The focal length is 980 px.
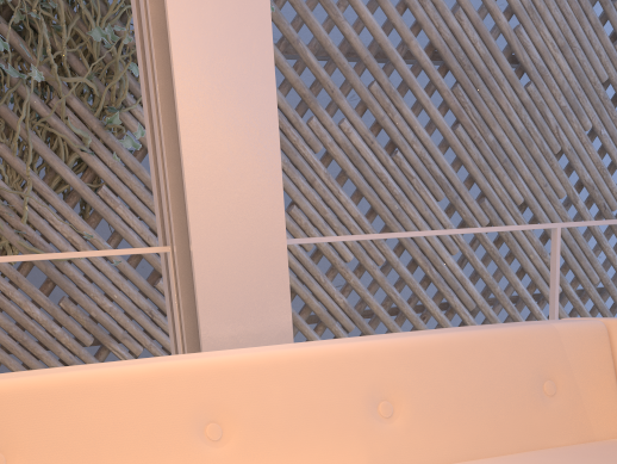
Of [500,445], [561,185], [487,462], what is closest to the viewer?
[487,462]

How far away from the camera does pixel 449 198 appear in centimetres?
379

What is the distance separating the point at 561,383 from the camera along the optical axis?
52.5 inches

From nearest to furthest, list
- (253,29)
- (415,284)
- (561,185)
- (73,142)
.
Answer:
(253,29) → (73,142) → (415,284) → (561,185)

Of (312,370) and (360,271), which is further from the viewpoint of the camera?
(360,271)

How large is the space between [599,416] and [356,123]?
7.67 feet

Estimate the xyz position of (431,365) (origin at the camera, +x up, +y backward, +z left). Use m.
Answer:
(-0.15, -1.27, -0.15)

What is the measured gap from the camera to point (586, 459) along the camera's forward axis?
3.70ft

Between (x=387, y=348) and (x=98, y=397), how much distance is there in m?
0.36

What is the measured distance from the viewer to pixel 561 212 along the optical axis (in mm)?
4044

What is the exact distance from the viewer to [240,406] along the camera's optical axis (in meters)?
1.15

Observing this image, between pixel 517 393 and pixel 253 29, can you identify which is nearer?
pixel 517 393

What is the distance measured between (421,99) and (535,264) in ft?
2.41

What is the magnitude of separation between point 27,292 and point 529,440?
79.9 inches

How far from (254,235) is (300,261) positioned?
188cm

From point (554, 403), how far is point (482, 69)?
2.66m

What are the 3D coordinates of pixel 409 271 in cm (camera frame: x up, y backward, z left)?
(-13, -368, -35)

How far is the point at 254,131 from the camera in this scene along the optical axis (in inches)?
62.9

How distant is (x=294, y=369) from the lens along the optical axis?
3.92ft

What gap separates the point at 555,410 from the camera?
131 centimetres

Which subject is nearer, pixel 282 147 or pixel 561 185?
pixel 282 147

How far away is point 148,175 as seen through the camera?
10.5 ft

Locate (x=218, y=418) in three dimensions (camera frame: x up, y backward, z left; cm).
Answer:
(-19, -114, 10)
